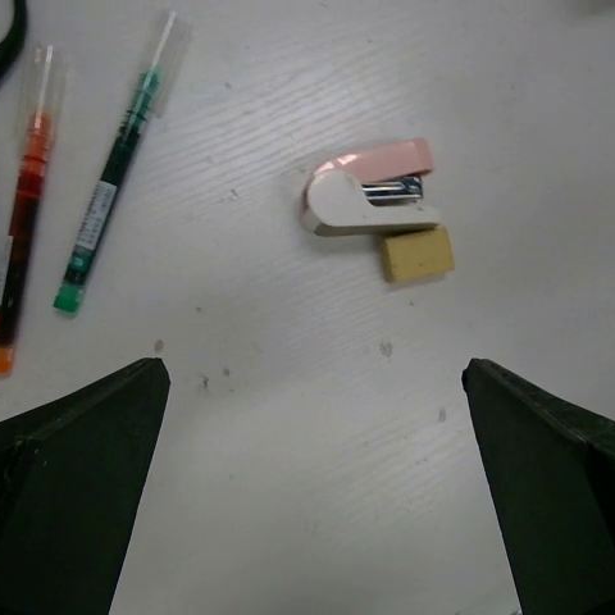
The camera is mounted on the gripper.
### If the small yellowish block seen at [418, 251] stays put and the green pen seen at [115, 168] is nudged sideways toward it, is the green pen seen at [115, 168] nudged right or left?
right

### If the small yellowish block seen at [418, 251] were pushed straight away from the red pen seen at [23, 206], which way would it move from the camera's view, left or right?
right

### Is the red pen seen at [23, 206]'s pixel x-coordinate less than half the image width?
yes

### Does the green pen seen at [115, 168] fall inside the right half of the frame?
no

